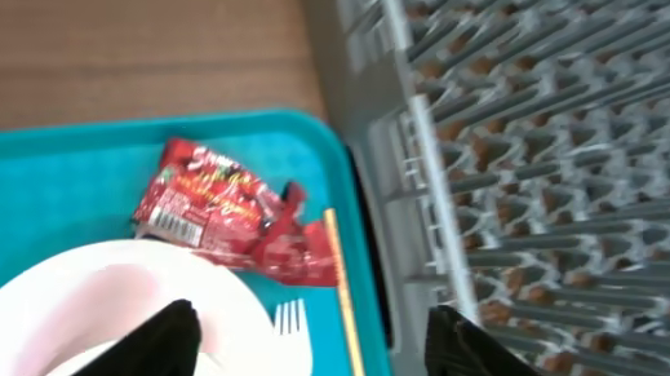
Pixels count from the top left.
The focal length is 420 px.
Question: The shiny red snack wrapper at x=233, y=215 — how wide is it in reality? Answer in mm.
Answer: 60 millimeters

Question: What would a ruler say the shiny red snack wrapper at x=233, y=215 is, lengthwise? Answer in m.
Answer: I make the shiny red snack wrapper at x=233, y=215 about 0.118 meters.

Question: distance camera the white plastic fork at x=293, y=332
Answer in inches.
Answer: Approximately 11.1 inches.

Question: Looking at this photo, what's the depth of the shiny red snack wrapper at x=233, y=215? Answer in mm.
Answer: Approximately 273 millimeters.

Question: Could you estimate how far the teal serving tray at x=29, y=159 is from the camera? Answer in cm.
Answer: Roughly 25.6 centimeters from the viewpoint.

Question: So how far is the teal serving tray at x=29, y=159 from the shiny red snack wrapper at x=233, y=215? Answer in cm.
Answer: Straight line: 12.9 centimeters.

